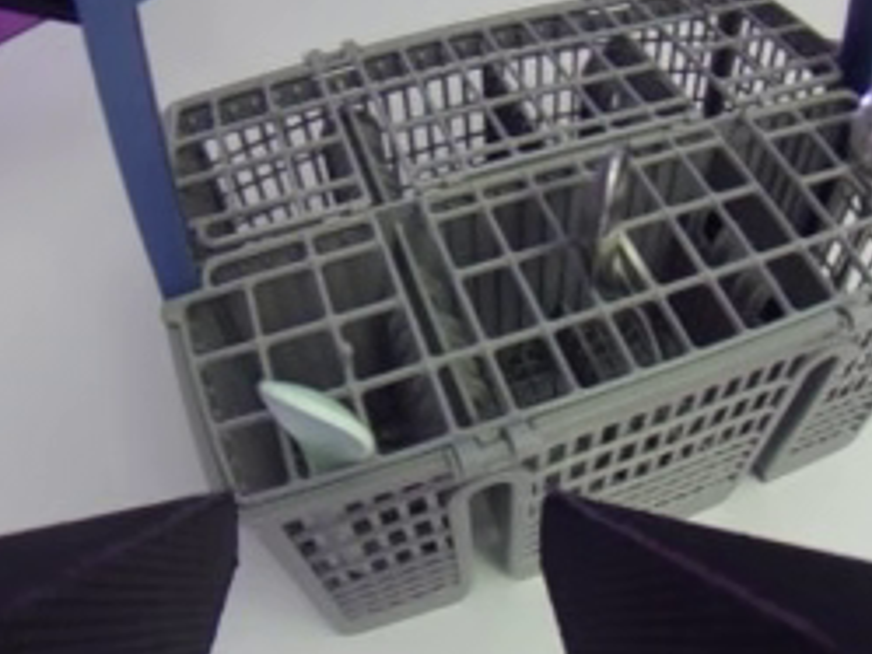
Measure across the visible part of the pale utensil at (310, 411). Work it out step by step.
Real size ≈ 2.2 cm
Opposite edges: (287, 383), (353, 464)
Apparent size = sqrt((353 - 287)^2 + (464 - 383)^2) = 104 px
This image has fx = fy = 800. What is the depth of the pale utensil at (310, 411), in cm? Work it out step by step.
Distance from the camera = focal length * real size / apparent size = 800 * 2.2 / 104 = 16.9 cm
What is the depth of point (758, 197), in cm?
19.6
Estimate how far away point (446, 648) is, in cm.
24.9
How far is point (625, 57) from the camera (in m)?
0.246
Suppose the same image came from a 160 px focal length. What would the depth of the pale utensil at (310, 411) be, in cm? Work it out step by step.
Distance from the camera = focal length * real size / apparent size = 160 * 2.2 / 104 = 3.4 cm
